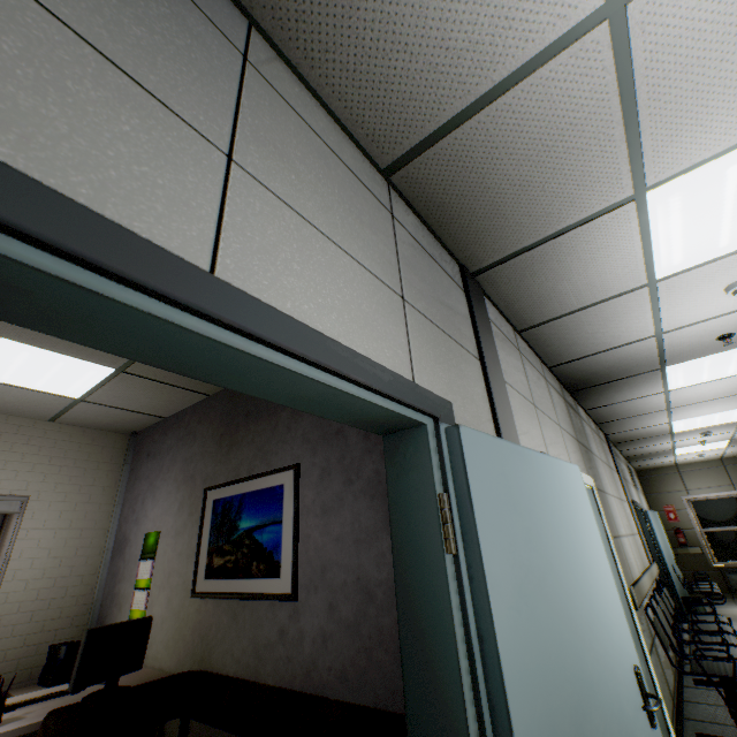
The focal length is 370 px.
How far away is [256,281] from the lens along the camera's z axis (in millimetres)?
883

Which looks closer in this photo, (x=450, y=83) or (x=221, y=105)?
(x=221, y=105)

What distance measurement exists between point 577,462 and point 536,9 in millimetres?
3520

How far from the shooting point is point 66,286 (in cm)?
57

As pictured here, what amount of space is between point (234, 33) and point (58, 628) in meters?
5.59

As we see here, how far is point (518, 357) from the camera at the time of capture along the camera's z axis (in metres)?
3.00

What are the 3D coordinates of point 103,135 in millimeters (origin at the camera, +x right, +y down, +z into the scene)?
(-495, -434, 687)

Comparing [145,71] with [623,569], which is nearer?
[145,71]

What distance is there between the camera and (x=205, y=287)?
73cm

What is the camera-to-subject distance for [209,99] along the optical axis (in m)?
0.96

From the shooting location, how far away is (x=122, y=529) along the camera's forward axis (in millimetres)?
4359

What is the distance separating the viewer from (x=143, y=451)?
15.3 ft

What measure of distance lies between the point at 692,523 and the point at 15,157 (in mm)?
14090

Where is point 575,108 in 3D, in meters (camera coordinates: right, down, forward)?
(0.88, -1.10, 1.57)

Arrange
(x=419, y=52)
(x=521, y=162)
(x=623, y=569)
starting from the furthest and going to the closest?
(x=623, y=569), (x=521, y=162), (x=419, y=52)

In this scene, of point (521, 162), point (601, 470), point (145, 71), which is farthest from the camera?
point (601, 470)

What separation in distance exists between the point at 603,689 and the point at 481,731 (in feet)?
2.73

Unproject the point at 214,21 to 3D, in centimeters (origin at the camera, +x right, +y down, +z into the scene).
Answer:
(-46, -103, 109)

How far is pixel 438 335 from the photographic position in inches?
67.9

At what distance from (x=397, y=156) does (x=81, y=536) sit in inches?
210

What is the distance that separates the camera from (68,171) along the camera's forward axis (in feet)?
2.02

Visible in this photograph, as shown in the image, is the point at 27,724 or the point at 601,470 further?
the point at 601,470

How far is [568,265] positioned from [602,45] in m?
1.30
